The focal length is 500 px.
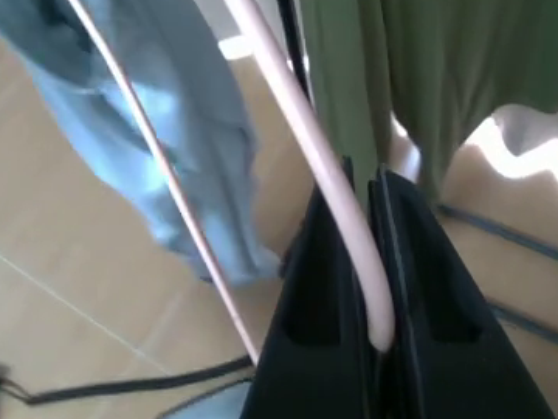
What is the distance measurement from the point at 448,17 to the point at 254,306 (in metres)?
0.787

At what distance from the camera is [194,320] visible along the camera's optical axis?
1099 mm

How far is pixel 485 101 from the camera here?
1.982 ft

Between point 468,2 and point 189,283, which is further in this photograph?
point 189,283

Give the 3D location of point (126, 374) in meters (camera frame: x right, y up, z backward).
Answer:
(-0.315, -0.345, -1.087)

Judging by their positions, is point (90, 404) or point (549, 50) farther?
point (90, 404)

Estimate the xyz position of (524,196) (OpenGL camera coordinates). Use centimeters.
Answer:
(51.2, 2.8, -100.3)

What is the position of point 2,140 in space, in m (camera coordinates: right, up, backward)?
(-0.723, 0.182, -1.395)

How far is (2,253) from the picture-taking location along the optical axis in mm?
1272

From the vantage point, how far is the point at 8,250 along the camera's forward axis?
4.170ft

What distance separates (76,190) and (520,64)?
107.0 centimetres

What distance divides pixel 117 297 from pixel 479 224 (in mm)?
804

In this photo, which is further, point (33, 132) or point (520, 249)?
point (33, 132)

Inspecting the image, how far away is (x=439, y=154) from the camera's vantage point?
62.8 centimetres

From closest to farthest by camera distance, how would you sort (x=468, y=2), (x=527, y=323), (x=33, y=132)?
(x=468, y=2) < (x=527, y=323) < (x=33, y=132)

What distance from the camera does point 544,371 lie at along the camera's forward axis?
894 mm

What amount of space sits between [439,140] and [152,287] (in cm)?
76.9

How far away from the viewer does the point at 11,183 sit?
134.0 cm

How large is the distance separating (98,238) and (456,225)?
2.681ft

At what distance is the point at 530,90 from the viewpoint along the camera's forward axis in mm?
592

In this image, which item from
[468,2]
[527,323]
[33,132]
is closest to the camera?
[468,2]

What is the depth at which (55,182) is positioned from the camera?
131.0cm

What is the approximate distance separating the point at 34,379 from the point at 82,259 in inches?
10.66
